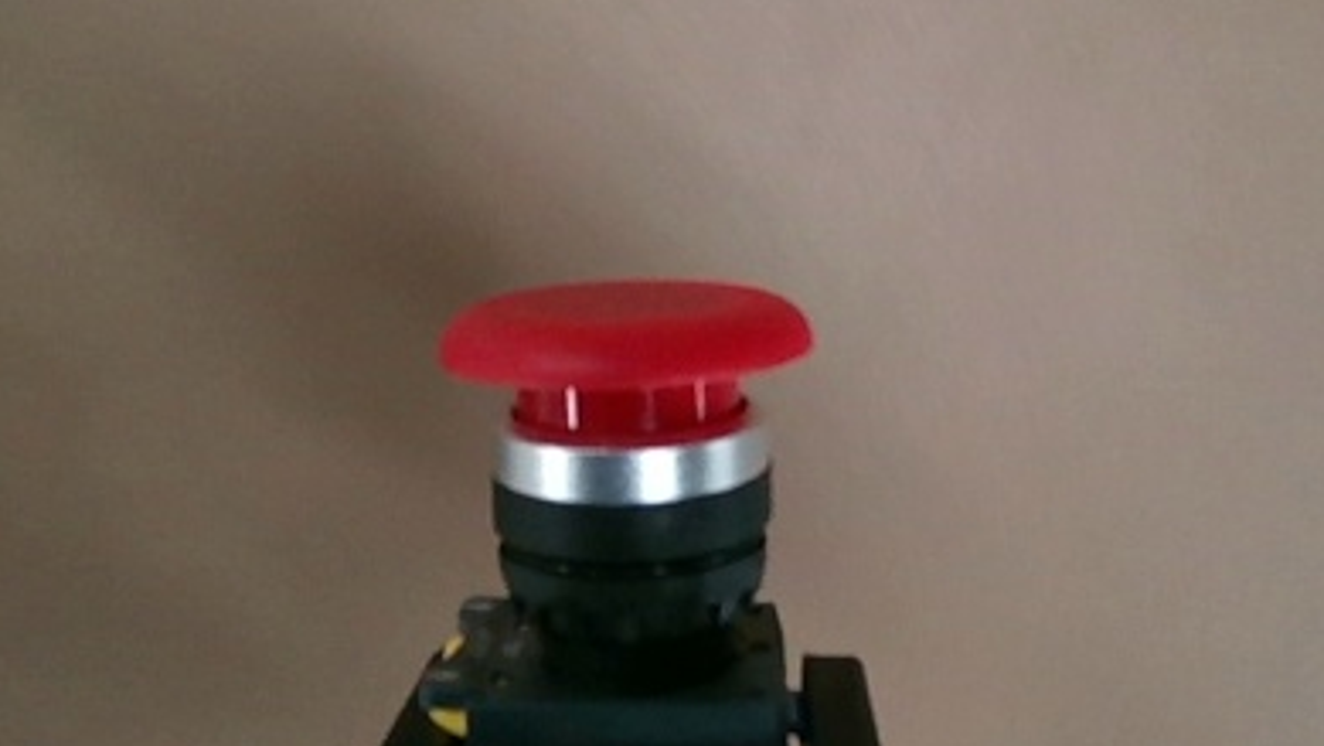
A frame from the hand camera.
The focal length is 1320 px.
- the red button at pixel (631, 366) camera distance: 13.5 cm.
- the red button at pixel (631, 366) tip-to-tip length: 3.7 cm.
